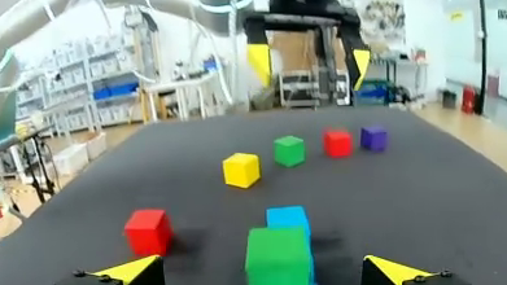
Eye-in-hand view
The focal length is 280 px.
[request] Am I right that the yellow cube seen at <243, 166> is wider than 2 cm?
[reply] yes
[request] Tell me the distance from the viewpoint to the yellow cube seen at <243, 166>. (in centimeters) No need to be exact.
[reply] 31 cm
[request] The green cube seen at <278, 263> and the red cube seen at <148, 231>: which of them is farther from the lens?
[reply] the red cube
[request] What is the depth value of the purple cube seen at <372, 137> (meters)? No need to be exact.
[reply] 0.39 m
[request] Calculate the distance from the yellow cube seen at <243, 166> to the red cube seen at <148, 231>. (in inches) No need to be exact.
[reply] 5 in
